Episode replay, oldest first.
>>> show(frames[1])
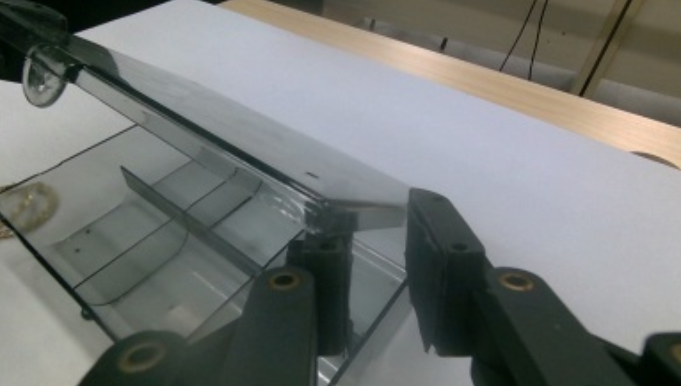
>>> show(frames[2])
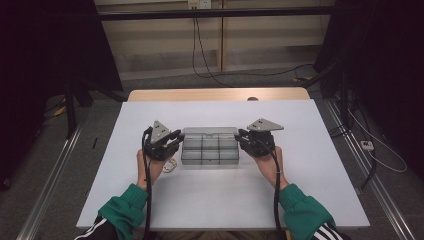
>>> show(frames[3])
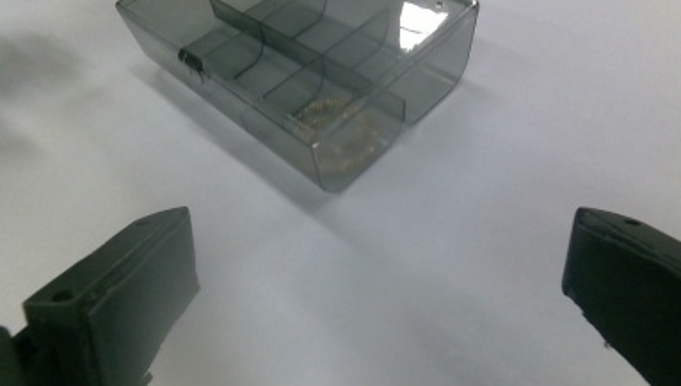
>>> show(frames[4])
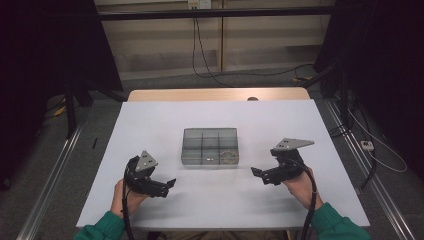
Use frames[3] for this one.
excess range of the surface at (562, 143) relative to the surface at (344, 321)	3.8 centimeters
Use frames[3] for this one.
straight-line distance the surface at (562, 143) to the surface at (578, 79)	5.3 centimeters
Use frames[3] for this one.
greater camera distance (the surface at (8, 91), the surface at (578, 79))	The surface at (8, 91)
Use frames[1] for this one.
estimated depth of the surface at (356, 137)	28.9 centimeters
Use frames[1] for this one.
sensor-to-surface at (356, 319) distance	18.8 centimeters
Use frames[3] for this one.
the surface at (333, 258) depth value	17.8 centimeters
